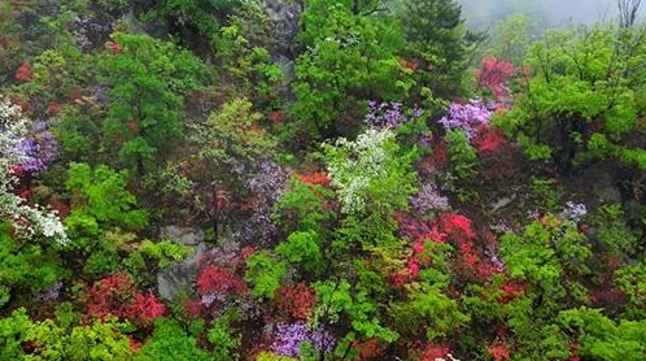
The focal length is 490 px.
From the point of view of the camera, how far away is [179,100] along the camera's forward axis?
18.4 meters

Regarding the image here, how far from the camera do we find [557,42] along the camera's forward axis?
1001 inches

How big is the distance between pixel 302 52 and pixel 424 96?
671 cm

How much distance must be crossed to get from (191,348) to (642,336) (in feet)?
41.7

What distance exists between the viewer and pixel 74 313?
14.3 metres

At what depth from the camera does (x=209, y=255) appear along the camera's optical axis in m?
17.8

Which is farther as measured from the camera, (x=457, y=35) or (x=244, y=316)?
(x=457, y=35)

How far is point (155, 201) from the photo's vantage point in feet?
61.2

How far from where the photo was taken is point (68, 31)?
73.5ft

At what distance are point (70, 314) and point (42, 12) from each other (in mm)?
17086

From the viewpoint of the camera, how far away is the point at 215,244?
59.3 feet

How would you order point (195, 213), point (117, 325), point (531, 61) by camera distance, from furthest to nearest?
point (531, 61)
point (195, 213)
point (117, 325)

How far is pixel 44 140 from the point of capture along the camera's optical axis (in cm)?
1829

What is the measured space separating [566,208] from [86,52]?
23.1m

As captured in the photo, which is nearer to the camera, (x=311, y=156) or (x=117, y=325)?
(x=117, y=325)

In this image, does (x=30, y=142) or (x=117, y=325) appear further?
(x=30, y=142)

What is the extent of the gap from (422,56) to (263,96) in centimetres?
773

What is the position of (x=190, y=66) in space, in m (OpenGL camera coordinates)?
(-5.87, 4.99, -21.01)

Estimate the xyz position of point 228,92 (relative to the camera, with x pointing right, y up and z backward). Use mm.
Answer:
(-4505, 4165, -22876)

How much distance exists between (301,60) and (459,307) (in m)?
12.9

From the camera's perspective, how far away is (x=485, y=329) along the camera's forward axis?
1780 centimetres

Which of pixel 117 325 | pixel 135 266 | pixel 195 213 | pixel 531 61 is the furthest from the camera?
pixel 531 61

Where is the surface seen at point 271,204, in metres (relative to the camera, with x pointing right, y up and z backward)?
(-2.07, -0.96, -19.24)
